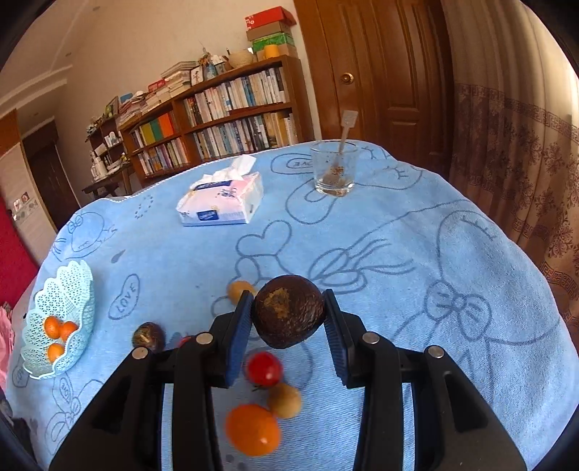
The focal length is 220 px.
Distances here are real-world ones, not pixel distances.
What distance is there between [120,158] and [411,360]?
111.01 inches

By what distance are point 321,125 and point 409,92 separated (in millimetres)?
590

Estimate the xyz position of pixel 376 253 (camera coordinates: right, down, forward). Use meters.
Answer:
(0.099, 0.016, 0.235)

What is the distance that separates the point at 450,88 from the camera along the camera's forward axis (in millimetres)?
760

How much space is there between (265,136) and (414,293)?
124.4 cm

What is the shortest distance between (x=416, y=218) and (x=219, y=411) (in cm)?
30.4

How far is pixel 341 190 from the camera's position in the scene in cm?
34.1

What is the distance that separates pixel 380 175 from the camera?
0.36m

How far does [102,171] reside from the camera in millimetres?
1767

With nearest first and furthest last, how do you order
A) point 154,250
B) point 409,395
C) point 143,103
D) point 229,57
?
point 409,395, point 154,250, point 229,57, point 143,103

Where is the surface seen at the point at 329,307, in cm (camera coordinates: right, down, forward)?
(2.0, 3.3, 10.3)

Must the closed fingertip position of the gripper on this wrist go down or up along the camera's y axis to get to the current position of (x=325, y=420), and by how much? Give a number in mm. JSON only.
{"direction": "down", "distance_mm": 95}

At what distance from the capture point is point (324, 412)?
4.90 inches

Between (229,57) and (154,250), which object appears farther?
(229,57)

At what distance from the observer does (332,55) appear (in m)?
0.92

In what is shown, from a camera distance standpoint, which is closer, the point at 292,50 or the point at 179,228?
the point at 179,228

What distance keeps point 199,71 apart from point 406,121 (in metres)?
1.28

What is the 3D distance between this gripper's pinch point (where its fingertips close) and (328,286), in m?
0.10

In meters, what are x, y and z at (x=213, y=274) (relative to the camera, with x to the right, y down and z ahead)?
(-0.089, 0.043, 0.257)

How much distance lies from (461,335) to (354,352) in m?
0.15

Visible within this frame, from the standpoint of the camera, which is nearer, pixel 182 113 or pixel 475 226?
pixel 475 226

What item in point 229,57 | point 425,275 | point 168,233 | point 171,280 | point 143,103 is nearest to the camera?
point 425,275

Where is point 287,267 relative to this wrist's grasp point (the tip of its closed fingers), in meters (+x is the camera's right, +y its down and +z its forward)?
(-0.002, -0.005, 0.117)

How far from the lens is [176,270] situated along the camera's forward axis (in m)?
0.27

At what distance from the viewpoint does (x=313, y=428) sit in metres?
0.12

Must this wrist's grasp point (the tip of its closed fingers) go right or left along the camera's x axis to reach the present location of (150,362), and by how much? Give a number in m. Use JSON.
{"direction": "left", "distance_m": 0.050}

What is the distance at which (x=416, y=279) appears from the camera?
19.5 cm
